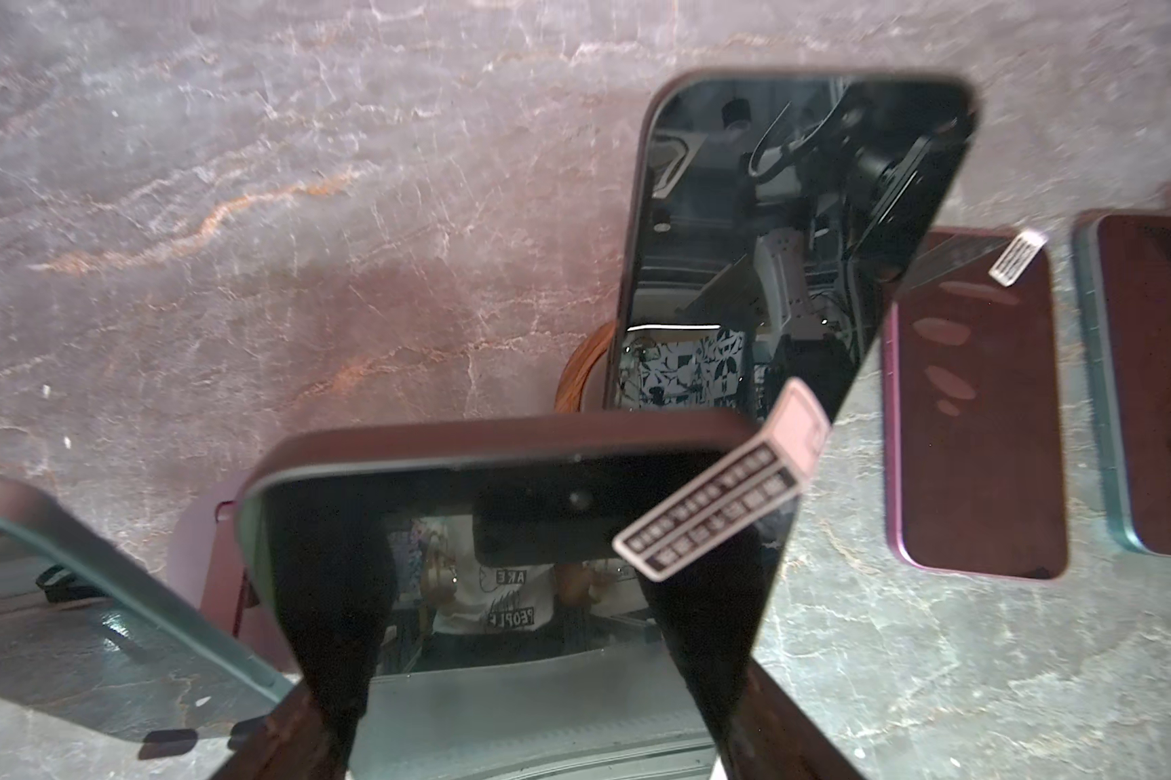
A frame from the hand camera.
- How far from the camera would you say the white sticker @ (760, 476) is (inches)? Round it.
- 2in
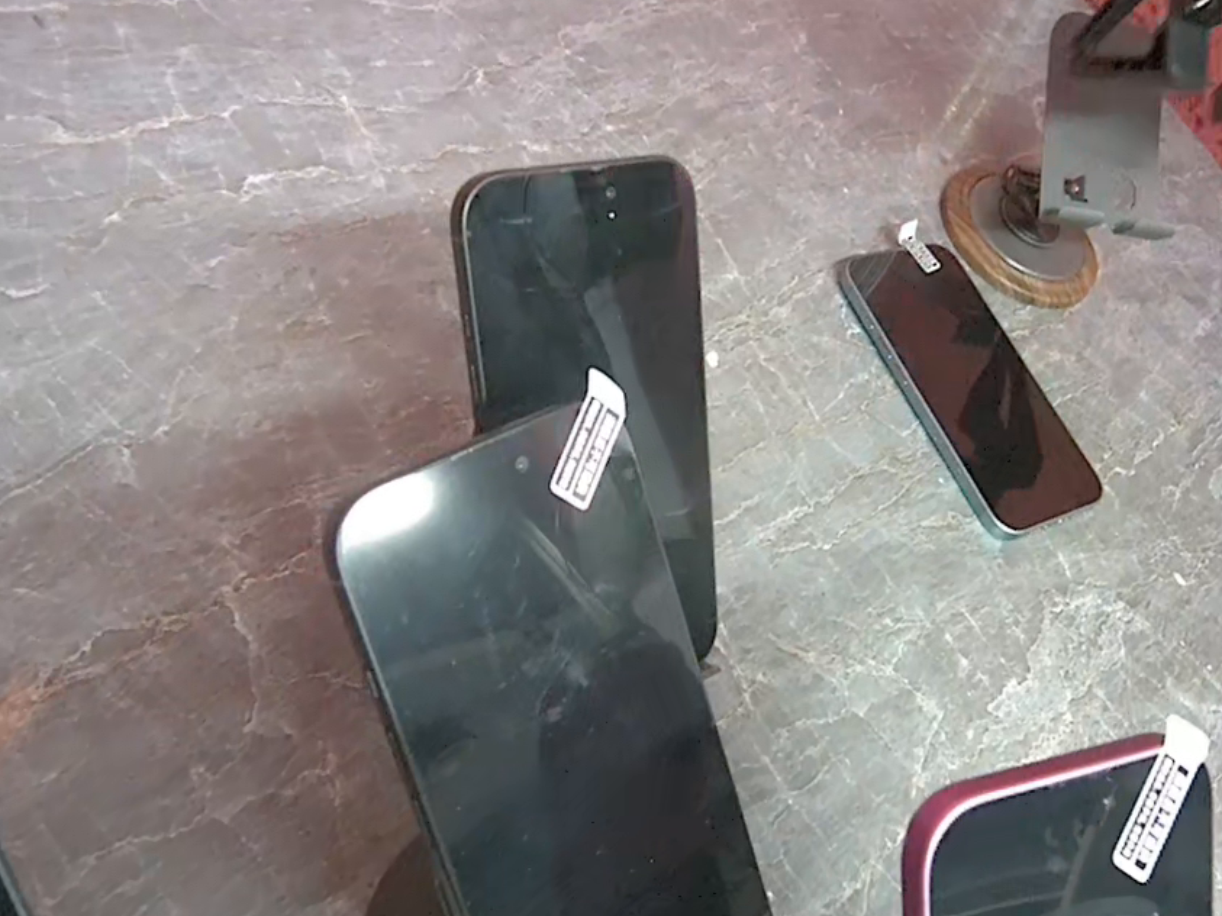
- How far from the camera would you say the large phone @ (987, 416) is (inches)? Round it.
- 18in
